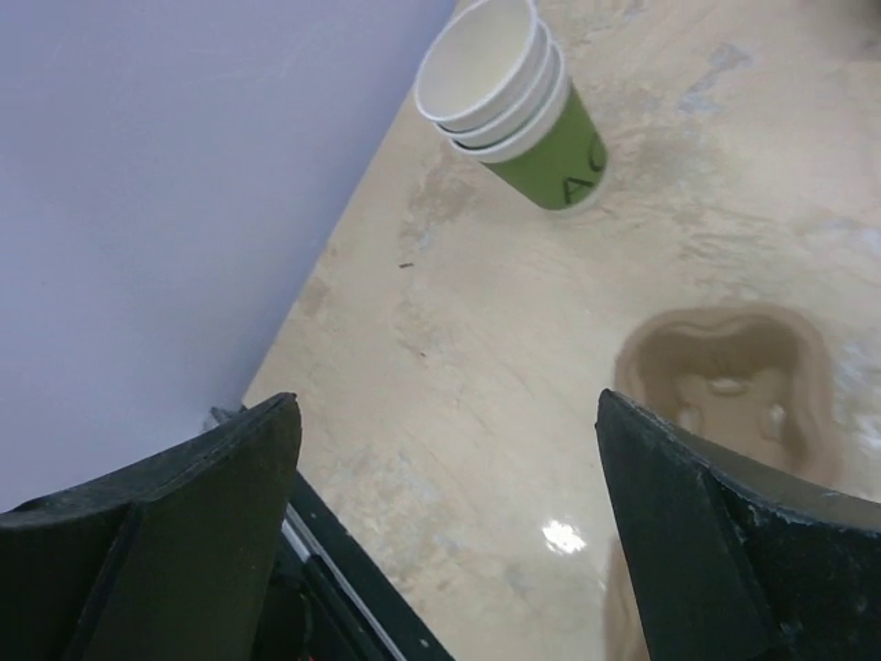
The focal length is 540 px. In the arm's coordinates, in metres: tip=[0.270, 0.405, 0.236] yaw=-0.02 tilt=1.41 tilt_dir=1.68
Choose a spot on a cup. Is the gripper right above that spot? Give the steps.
Cup: pixel (482, 62)
Where the gripper would land: (693, 515)
Error right in the image ≈ -0.027 m
Error up in the image ≈ 0.246 m
Image right, in the arm's axes = (cos(yaw), sin(yaw)) = (cos(-0.02), sin(-0.02)) = (1.000, -0.020)
Image up, in the arm's axes = (-sin(yaw), cos(yaw)) = (0.020, 1.000)
Move = error right × image right + error up × image up = -0.027 × (1.000, -0.020) + 0.246 × (0.020, 1.000) = (-0.022, 0.247) m
New position = tip + move = (0.270, 0.405) + (-0.022, 0.247) = (0.248, 0.652) m
Length of the move = √((-0.022)² + 0.247²) = 0.248 m
Lined up (within 0.02 m)? 0.248 ≥ 0.02, so no
